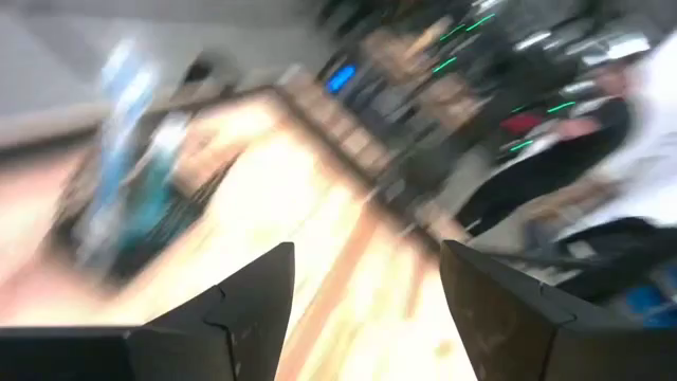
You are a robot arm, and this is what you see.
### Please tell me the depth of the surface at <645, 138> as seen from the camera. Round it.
348 centimetres

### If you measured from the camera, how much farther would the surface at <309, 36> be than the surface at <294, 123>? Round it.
286 centimetres

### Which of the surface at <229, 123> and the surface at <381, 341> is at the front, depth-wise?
the surface at <381, 341>

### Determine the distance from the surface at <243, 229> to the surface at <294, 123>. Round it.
32 centimetres

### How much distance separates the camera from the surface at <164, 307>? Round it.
33 centimetres

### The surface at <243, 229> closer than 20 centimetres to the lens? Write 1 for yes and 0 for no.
0

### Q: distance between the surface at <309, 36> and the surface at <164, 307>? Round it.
368 centimetres

